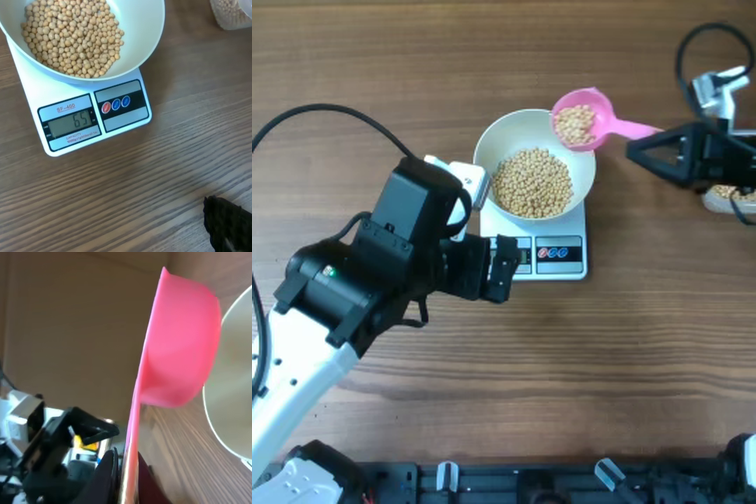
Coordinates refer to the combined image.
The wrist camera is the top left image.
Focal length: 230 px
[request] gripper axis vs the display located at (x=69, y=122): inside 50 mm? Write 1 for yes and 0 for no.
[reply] 0
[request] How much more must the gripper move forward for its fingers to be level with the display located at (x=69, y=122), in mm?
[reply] 184 mm
